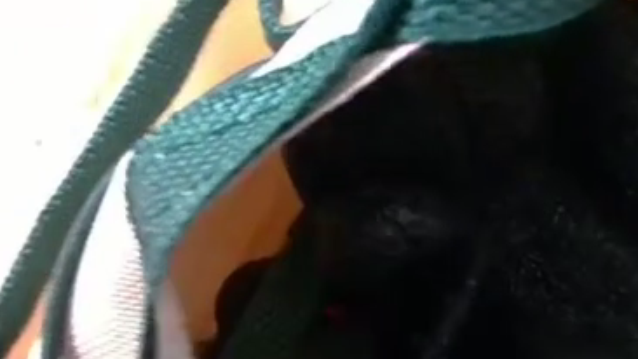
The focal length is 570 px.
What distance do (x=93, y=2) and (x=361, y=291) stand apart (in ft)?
0.496

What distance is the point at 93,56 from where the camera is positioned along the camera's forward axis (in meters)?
0.196

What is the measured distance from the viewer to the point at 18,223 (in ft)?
0.619

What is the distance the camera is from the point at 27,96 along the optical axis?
19.4cm

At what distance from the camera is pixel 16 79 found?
19.5 centimetres

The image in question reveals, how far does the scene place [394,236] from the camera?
93 mm

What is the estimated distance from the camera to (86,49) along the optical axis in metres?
0.196

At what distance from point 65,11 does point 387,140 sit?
0.143 metres

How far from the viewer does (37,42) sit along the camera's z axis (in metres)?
0.196

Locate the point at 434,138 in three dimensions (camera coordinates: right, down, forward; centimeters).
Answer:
(2.1, -0.7, 9.9)

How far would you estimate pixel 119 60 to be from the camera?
7.69 inches

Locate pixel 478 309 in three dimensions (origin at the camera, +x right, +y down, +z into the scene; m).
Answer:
(0.027, 0.022, 0.093)
